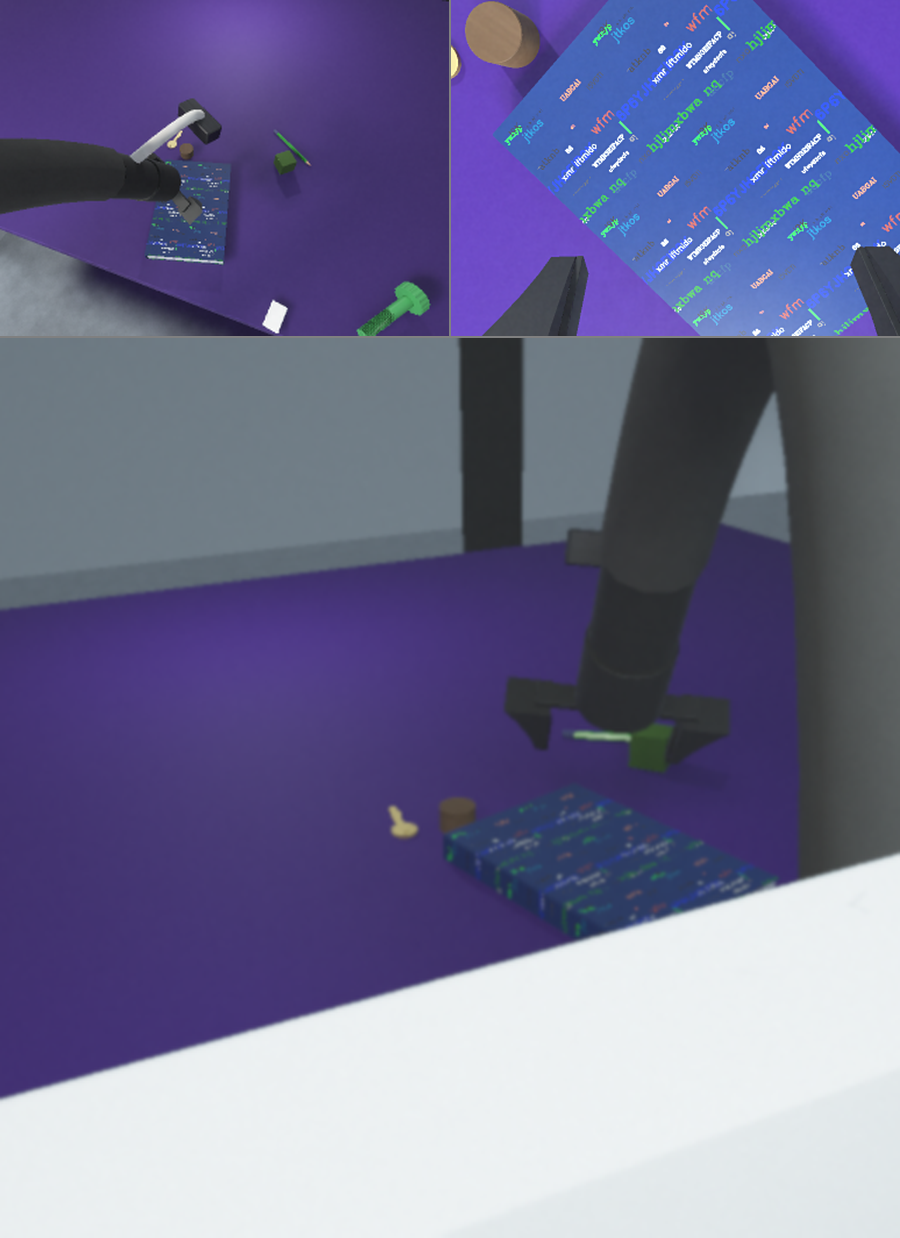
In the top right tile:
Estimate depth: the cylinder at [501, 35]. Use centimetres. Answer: 20.3
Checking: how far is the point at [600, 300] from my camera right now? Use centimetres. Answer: 23.8
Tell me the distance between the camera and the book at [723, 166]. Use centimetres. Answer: 19.8
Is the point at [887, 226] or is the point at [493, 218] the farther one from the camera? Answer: point at [493, 218]
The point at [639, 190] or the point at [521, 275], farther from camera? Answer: point at [521, 275]
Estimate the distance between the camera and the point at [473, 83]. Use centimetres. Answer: 22.9
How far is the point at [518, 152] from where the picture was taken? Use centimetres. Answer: 20.9
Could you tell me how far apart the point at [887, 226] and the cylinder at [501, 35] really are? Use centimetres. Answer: 21.3
